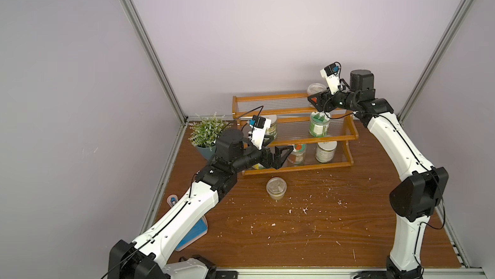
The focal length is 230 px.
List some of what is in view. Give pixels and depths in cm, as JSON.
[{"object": "clear cup yellow seeds", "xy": [276, 187], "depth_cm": 90.8}, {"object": "white lid text jar", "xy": [325, 150], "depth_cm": 97.7}]
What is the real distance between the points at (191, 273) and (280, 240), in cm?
34.6
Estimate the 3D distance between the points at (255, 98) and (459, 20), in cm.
81.0
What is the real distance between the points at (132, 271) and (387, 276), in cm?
66.0
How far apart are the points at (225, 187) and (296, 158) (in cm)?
49.5
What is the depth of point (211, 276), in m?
0.659
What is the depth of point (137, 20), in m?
0.860
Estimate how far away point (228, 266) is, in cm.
78.5
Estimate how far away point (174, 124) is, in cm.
124.1
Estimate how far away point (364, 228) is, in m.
0.865
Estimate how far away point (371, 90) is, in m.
0.654
